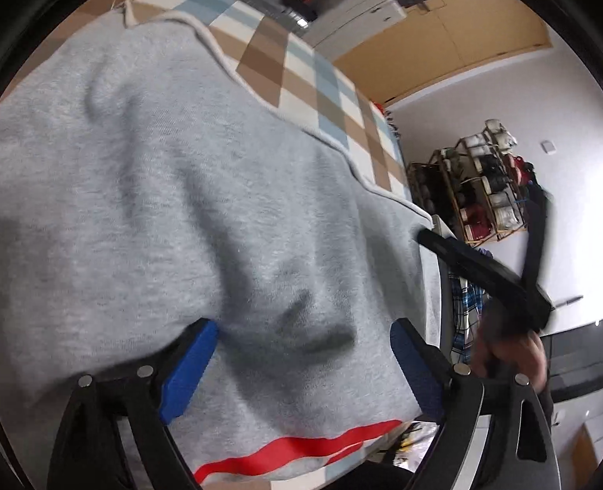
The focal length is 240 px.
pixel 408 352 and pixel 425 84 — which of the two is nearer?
pixel 408 352

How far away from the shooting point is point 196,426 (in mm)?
78

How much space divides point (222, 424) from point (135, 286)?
0.251 ft

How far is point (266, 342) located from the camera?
0.388ft

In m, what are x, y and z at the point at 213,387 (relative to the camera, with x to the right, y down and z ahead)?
(-0.042, 0.067, 0.093)

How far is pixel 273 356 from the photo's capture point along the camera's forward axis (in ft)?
0.386

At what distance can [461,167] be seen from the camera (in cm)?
106.9

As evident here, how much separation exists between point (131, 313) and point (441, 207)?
56.19 inches

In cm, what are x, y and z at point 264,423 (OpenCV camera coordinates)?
(-2.0, 9.6, 10.2)

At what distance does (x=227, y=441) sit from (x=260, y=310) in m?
0.073

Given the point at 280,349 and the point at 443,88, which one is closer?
the point at 280,349

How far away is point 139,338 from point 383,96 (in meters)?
2.228

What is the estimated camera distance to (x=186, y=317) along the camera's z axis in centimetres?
9.5

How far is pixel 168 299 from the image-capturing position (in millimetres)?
91

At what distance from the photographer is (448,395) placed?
0.192ft

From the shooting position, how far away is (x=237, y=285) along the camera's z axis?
11.4 centimetres

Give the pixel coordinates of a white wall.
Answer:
(478, 84)

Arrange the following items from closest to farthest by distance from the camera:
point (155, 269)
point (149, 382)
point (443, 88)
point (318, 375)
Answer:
1. point (149, 382)
2. point (155, 269)
3. point (318, 375)
4. point (443, 88)

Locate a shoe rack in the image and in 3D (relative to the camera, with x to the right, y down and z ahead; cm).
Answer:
[490, 186], at (94.1, -31.4, 89.8)
